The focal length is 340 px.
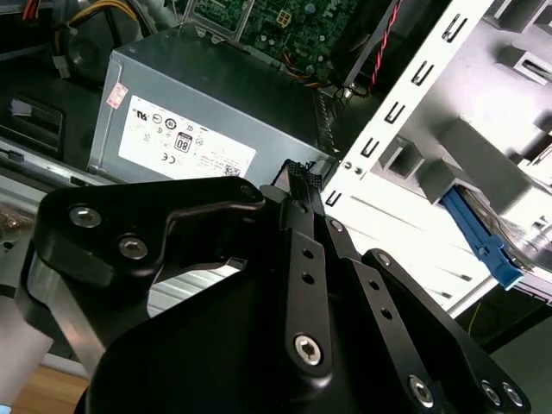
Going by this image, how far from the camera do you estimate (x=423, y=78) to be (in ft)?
0.540

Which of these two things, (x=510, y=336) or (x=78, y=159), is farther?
(x=510, y=336)

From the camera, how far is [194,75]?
206 mm

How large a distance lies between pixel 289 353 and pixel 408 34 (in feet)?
0.538

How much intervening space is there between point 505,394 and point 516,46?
32.9 centimetres

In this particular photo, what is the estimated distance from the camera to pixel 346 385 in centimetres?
6.8

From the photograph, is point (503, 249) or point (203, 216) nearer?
point (203, 216)

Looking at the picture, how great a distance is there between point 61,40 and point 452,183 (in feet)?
1.292

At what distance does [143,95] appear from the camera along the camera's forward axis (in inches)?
7.55

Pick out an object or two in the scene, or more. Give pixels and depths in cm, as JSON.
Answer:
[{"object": "disk", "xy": [480, 235], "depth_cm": 28.8}]

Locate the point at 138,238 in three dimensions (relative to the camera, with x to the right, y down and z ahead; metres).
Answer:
(-0.030, 0.007, 0.075)

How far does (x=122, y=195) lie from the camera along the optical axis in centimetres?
8.4

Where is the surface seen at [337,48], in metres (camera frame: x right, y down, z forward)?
(0.045, -0.112, 0.243)

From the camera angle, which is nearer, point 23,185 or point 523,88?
point 23,185

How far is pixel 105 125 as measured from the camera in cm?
20.3

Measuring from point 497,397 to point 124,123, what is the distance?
8.23 inches

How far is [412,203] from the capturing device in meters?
0.407

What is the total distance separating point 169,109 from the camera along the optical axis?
196mm
